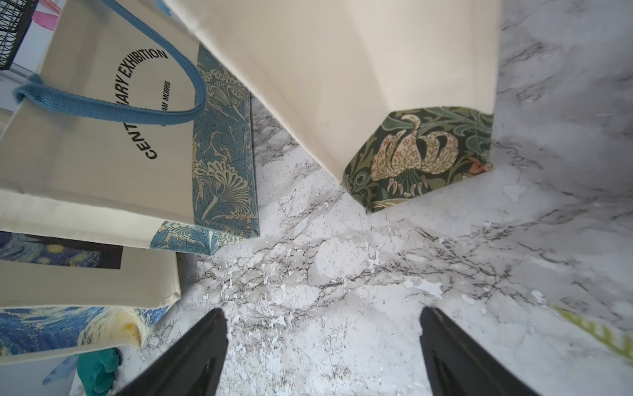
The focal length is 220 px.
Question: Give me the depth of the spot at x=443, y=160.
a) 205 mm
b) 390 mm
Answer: a

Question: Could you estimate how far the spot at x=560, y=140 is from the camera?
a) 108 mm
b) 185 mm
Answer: b

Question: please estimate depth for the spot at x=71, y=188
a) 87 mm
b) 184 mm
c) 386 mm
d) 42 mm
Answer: b

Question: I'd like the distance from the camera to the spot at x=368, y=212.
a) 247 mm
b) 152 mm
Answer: a

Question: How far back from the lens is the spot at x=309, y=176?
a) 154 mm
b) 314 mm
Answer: b

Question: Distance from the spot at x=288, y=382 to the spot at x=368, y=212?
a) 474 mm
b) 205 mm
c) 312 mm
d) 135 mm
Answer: b

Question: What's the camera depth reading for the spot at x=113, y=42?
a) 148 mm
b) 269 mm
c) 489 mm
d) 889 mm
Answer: b

